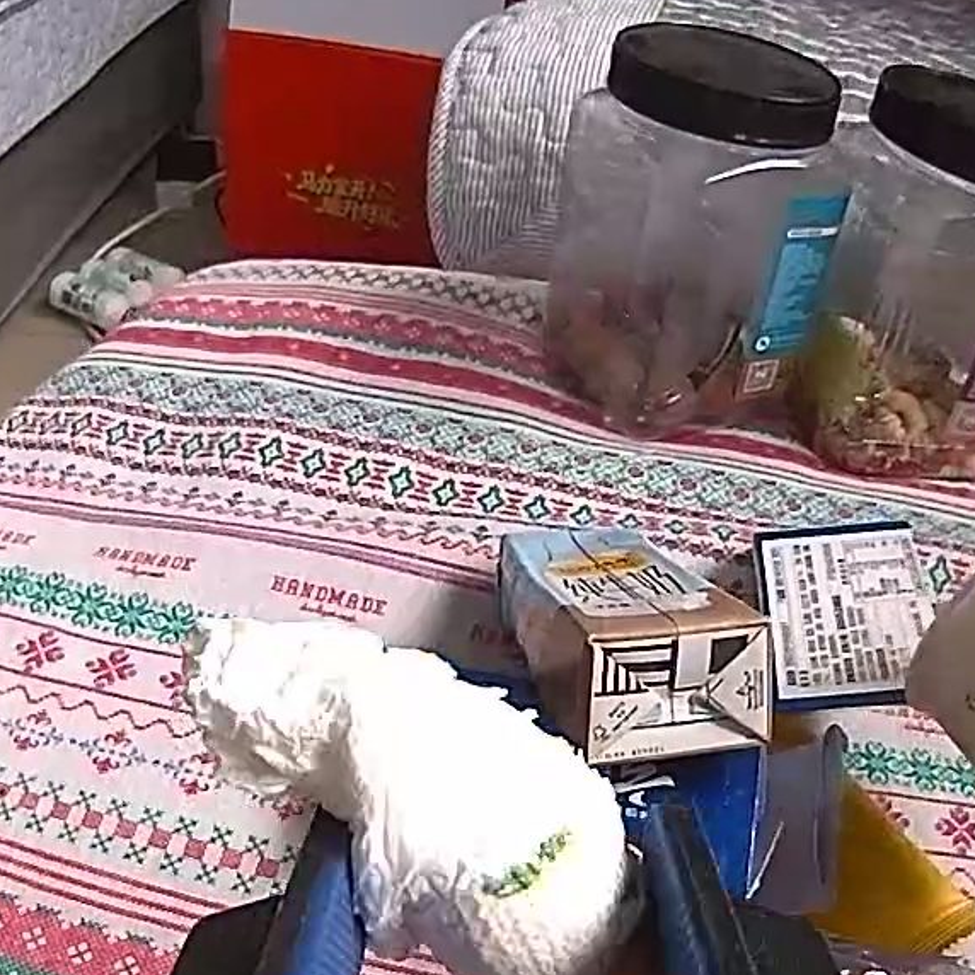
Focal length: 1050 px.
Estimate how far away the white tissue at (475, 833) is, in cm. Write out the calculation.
True span ≈ 3.2 cm
Edges: (371, 947), (561, 740)
Apparent span = √((561 - 371)² + (947 - 740)²) = 281 px
Distance = focal length · true span / apparent span = 1050 · 3.2 / 281 = 12.0 cm
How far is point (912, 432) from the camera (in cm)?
43.5
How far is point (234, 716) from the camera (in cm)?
11.1
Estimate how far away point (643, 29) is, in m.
0.381
